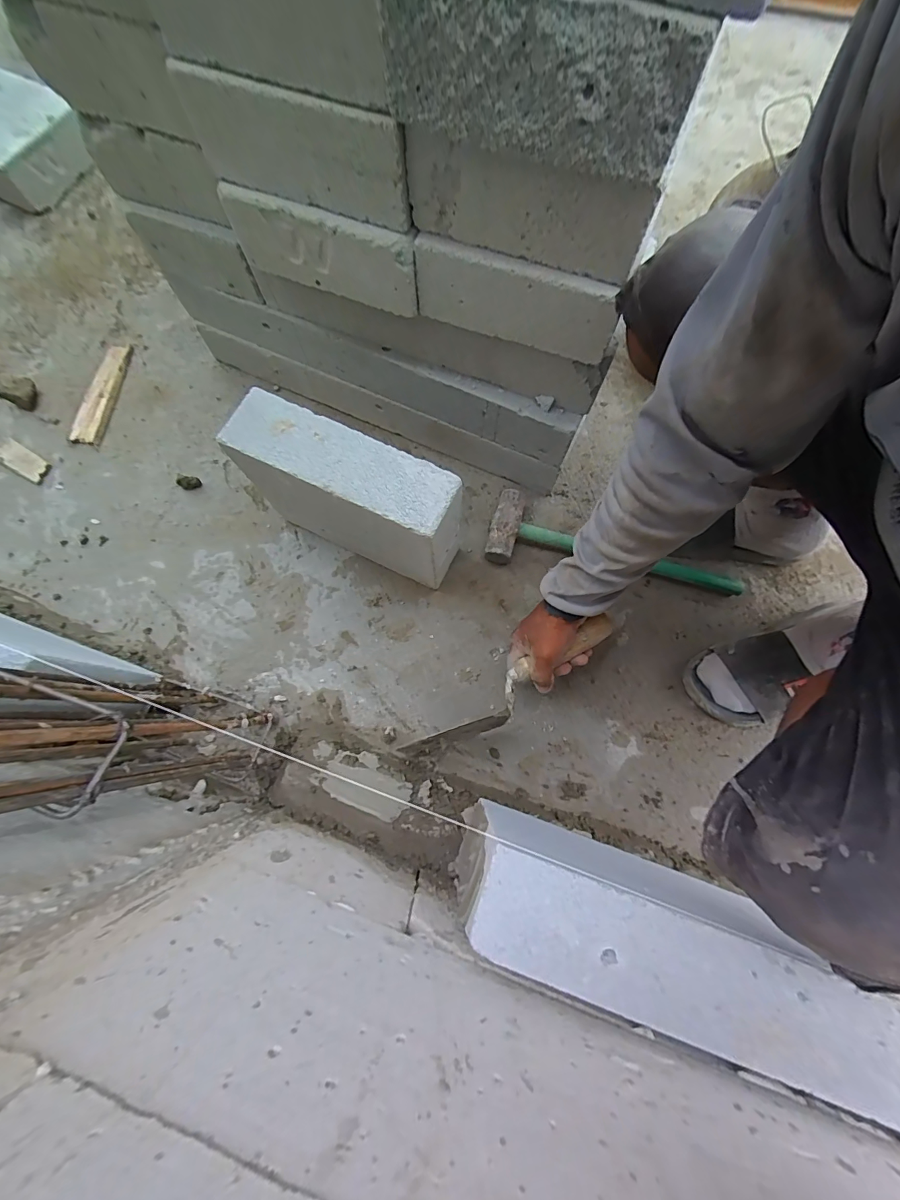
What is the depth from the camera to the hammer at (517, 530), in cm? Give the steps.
Edge pixels: (500, 499), (741, 595)
True size across the view ≈ 36.3 cm
Size in pixels = √((741 − 500)² + (595 − 499)²) = 259 px
Focal length ≈ 430 px
Distance from the camera = focal length × true size ÷ size in pixels = 430 × 36.3 ÷ 259 = 60.3 cm
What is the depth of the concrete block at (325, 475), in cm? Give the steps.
Edge pixels: (219, 430), (458, 540)
True size across the view ≈ 32.8 cm
Size in pixels = √((458 − 219)² + (540 − 430)²) = 263 px
Distance from the camera = focal length × true size ÷ size in pixels = 430 × 32.8 ÷ 263 = 53.6 cm
